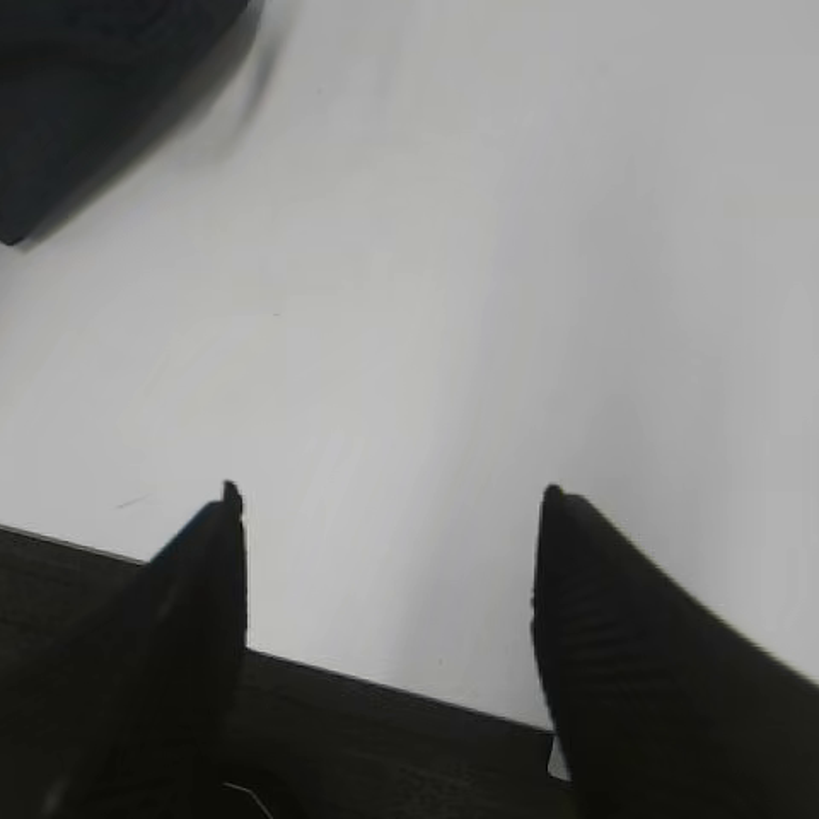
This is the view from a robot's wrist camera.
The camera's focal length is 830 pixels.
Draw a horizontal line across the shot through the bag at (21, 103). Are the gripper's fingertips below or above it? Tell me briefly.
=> In the shot, the gripper's fingertips are below the bag at (21, 103).
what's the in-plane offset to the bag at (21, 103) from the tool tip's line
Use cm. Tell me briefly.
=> Slide 16.3 centimeters to the left and 2.8 centimeters up.
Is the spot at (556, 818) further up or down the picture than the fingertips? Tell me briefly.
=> In the picture, the spot at (556, 818) appears further down.
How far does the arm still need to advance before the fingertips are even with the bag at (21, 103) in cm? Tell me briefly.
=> Roughly 30.8 centimeters.
